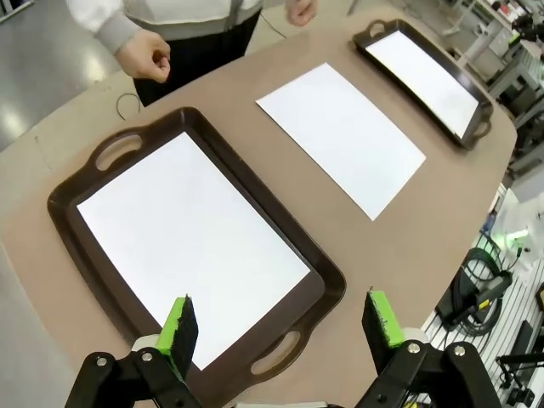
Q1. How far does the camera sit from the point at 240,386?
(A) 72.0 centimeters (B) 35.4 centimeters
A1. (B)

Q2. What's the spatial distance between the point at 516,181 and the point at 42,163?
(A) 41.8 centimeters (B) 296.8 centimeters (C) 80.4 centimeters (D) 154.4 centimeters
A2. (B)

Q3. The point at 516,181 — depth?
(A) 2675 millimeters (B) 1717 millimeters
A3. (B)

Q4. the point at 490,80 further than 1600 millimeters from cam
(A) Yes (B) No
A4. (A)

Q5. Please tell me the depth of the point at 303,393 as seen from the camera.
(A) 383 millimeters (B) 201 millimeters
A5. (A)

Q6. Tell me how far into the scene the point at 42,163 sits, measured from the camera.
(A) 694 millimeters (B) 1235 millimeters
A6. (B)

